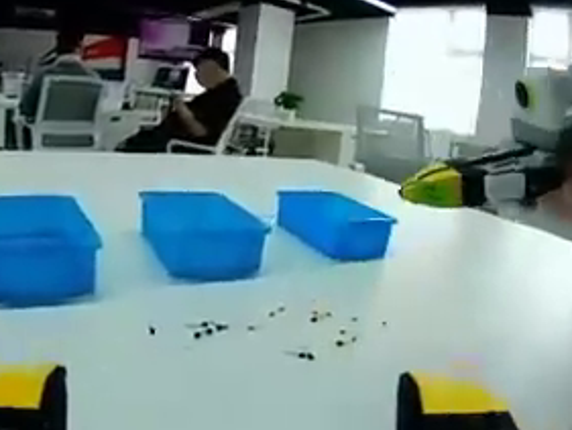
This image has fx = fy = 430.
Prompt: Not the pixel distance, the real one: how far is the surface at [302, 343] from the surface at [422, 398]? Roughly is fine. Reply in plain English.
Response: approx 1 foot

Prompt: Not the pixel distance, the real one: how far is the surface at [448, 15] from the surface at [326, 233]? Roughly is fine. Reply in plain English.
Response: approx 15 feet

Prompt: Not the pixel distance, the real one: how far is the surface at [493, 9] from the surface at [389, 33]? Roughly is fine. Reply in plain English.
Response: approx 4 feet

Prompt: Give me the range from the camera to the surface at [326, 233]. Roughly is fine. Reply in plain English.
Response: 2 feet.

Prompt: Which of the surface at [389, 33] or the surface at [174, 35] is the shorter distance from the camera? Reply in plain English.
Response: The surface at [174, 35] sits closer.

